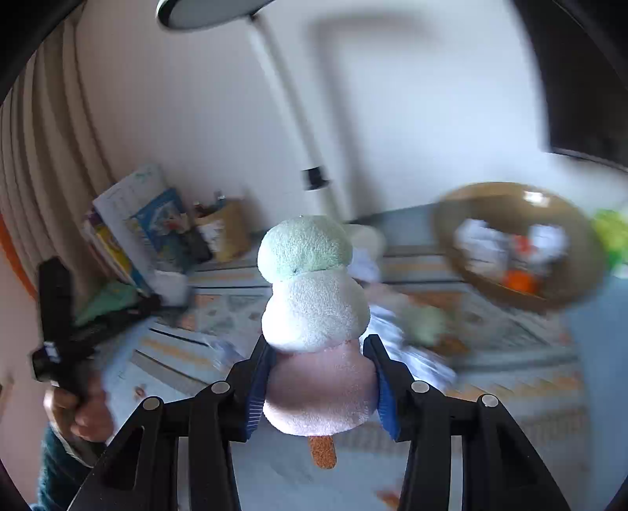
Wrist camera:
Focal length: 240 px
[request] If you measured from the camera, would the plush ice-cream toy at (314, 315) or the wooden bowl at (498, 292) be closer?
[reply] the plush ice-cream toy
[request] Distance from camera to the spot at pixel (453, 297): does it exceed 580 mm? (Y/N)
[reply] N
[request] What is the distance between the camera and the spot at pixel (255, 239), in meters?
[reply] 0.551 m
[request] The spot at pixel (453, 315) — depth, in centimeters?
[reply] 24.4 cm
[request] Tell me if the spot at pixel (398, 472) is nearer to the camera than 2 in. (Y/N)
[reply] N
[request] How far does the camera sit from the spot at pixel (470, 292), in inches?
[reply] 10.2 in
